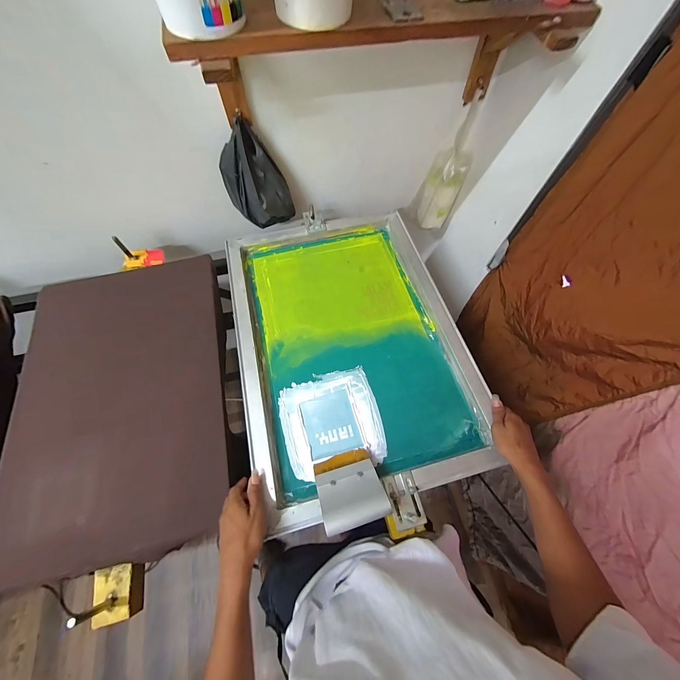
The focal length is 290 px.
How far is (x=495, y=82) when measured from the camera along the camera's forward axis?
68.0 centimetres

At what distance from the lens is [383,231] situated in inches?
31.90

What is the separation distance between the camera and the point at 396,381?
60.3cm

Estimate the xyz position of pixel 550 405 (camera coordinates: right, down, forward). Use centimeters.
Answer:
(48.5, 15.0, 67.4)

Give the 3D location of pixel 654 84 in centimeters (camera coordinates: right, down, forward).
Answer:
(44.2, -36.0, 41.2)

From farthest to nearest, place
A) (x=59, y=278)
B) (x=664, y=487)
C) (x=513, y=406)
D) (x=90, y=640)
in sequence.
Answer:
(x=90, y=640) > (x=59, y=278) > (x=513, y=406) > (x=664, y=487)

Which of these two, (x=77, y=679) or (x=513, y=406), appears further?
(x=77, y=679)

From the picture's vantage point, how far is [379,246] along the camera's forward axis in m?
0.775

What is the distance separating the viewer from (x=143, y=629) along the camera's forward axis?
108.2cm

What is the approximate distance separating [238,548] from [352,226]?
2.407 ft

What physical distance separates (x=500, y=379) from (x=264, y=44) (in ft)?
2.978

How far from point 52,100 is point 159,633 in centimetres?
164.9

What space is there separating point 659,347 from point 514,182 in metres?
0.460

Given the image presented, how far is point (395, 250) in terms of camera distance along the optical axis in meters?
0.770

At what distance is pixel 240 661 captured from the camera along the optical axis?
0.342m

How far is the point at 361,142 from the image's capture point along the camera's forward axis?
2.546ft

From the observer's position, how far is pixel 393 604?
1.019ft

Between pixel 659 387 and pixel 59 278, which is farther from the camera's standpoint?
pixel 59 278

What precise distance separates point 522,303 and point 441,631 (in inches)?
27.92

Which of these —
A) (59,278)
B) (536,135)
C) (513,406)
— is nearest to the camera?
(536,135)

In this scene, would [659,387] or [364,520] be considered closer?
[364,520]

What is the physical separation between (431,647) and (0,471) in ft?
2.459

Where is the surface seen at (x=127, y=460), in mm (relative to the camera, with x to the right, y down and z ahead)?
(-384, 218, 530)
